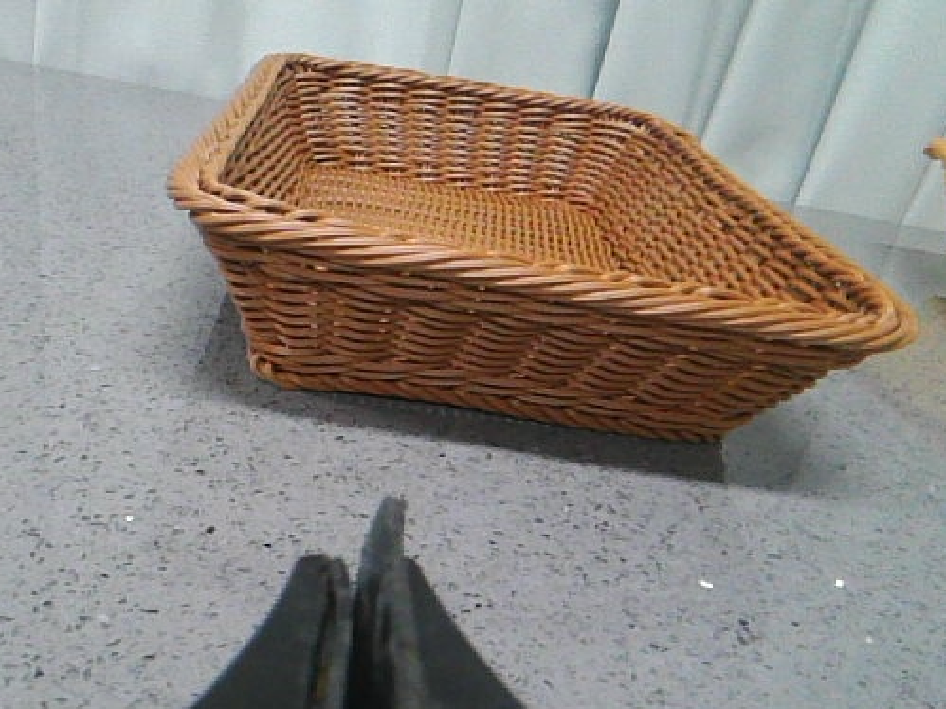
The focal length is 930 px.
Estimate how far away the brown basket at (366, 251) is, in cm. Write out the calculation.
True size ~ 23.1 cm
Edge pixels: (176, 203), (911, 311)
Size in pixels = sqrt((911 - 176)**2 + (311 - 203)**2) = 743 px
Depth = focal length * true size / size in pixels = 930 * 23.1 / 743 = 28.9 cm
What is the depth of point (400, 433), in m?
0.306
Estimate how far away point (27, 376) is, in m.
0.296
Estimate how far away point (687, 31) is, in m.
0.701
